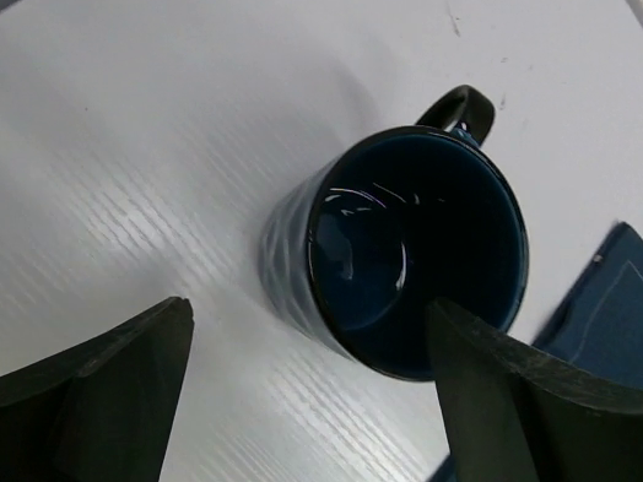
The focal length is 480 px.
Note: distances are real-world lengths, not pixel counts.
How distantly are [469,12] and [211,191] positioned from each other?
0.187 metres

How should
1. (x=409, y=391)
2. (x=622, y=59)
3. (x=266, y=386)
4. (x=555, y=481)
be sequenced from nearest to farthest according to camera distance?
(x=555, y=481) < (x=266, y=386) < (x=409, y=391) < (x=622, y=59)

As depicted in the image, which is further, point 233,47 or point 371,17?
point 371,17

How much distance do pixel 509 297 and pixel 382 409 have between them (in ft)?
0.331

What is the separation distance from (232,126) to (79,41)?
7.3 cm

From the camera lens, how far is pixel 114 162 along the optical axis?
0.689ft

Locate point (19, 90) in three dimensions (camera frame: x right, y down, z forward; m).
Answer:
(-0.125, -0.062, 0.200)

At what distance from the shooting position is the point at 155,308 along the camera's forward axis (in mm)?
136

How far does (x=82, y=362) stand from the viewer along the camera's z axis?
0.308 feet

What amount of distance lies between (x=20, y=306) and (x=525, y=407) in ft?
0.634

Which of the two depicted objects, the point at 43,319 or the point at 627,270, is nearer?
the point at 43,319

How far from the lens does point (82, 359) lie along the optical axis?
9.6 cm

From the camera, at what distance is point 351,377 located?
0.782 ft

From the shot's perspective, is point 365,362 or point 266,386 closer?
point 365,362

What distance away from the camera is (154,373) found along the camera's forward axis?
0.122 metres

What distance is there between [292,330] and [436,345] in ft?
0.329

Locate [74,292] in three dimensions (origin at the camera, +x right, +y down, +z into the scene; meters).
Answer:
(-0.103, 0.022, 0.200)

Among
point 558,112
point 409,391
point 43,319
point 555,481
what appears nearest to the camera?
point 555,481

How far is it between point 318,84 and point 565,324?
0.202 metres

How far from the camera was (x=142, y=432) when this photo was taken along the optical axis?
11.3 centimetres

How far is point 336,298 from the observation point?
23.8 cm

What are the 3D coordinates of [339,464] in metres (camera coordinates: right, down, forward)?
(0.009, 0.110, 0.232)

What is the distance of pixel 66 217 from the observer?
0.202m
